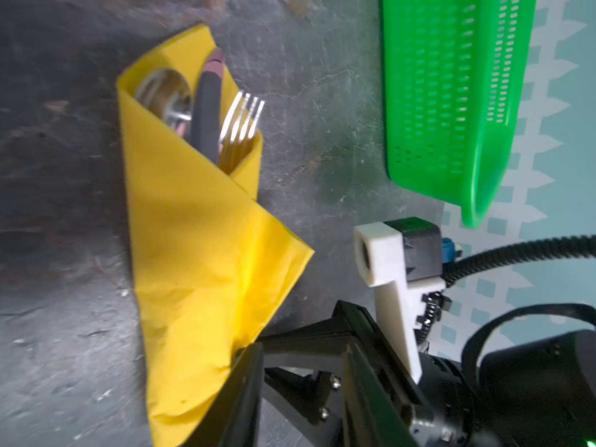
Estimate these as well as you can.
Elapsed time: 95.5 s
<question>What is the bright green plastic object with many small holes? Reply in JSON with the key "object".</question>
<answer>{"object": "basket"}</answer>
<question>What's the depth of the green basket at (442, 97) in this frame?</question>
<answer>212 mm.</answer>
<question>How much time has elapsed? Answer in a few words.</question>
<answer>95.5 s</answer>
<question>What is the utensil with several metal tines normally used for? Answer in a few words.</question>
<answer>picking up food to eat</answer>
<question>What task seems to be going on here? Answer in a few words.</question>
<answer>handling a yellow wrap of cutlery</answer>
